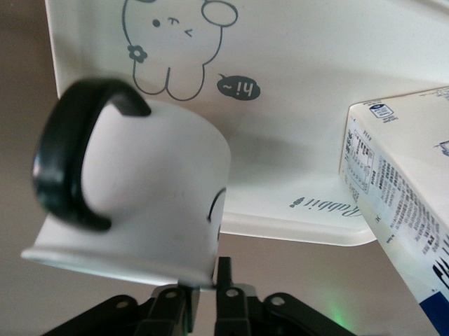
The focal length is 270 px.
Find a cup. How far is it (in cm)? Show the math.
Pixel: (158, 192)
Endpoints: (115, 278), (141, 97)
Span in the image = sqrt((141 - 115)^2 + (278 - 97)^2) = 183 px
Real span ≈ 7.5 cm
Depth = focal length * real span / span in the image = 270 * 7.5 / 183 = 11.1 cm
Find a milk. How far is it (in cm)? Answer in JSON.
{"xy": [400, 202], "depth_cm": 15.1}
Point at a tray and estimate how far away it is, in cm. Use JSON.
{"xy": [315, 63], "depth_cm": 16.3}
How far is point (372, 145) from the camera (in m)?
0.162
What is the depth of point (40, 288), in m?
0.347
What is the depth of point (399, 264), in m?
0.168
